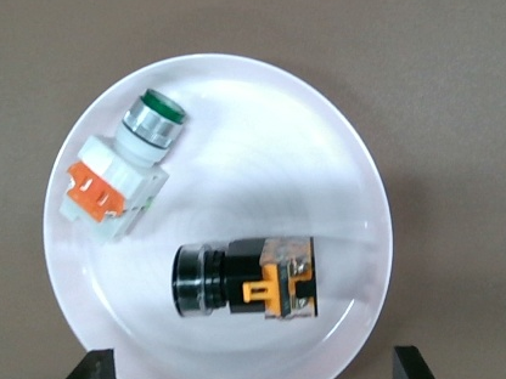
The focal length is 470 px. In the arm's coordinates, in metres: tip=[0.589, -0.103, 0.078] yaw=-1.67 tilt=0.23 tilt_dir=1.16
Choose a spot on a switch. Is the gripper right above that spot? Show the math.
Switch: pixel (245, 278)
Spot straight below the gripper: (284, 311)
Error right in the picture ≈ -0.018 m
Error up in the picture ≈ 0.014 m
Picture right, in the arm's axes = (cos(yaw), sin(yaw)) = (cos(-1.67), sin(-1.67)) = (-0.099, -0.995)
Picture up, in the arm's axes = (-sin(yaw), cos(yaw)) = (0.995, -0.099)
Move = error right × picture right + error up × picture up = -0.018 × (-0.099, -0.995) + 0.014 × (0.995, -0.099) = (0.016, 0.017) m
New position = tip + move = (0.589, -0.103) + (0.016, 0.017) = (0.605, -0.086) m
Distance to move = √(0.016² + 0.017²) = 0.023 m
Lined up (within 0.02 m)? 0.023 ≥ 0.02, so no
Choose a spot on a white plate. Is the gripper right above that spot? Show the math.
White plate: pixel (221, 177)
Spot straight below the gripper: (284, 311)
Error right in the picture ≈ -0.040 m
Error up in the picture ≈ 0.059 m
Picture right, in the arm's axes = (cos(yaw), sin(yaw)) = (cos(-1.67), sin(-1.67)) = (-0.099, -0.995)
Picture up, in the arm's axes = (-sin(yaw), cos(yaw)) = (0.995, -0.099)
Move = error right × picture right + error up × picture up = -0.040 × (-0.099, -0.995) + 0.059 × (0.995, -0.099) = (0.063, 0.034) m
New position = tip + move = (0.589, -0.103) + (0.063, 0.034) = (0.652, -0.069) m
Distance to move = √(0.063² + 0.034²) = 0.072 m
Lined up (within 0.02 m)? 0.072 ≥ 0.02, so no
